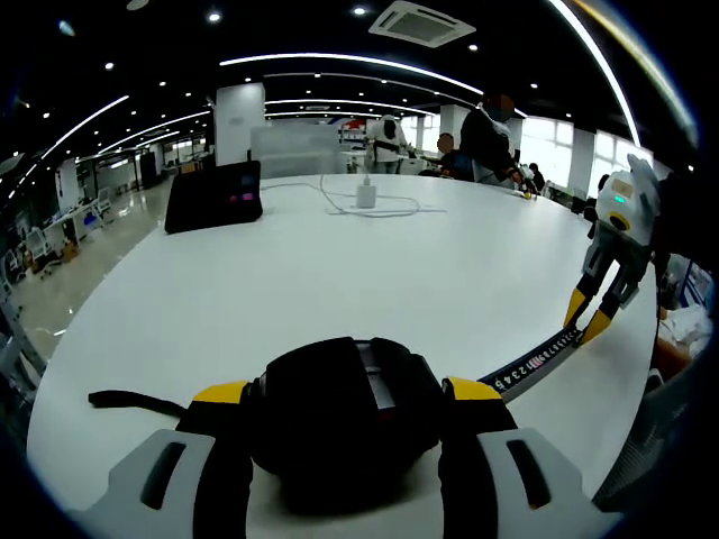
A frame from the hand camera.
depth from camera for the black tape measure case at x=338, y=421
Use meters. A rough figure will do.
Approximately 0.06 m
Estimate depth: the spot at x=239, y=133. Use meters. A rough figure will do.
Approximately 3.70 m
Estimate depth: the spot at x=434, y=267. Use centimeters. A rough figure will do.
Approximately 32 cm
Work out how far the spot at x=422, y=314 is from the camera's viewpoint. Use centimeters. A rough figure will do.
Approximately 23 cm
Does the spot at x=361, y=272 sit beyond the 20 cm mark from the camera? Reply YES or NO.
YES
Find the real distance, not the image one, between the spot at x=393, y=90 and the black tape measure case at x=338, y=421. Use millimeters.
Approximately 6641 mm
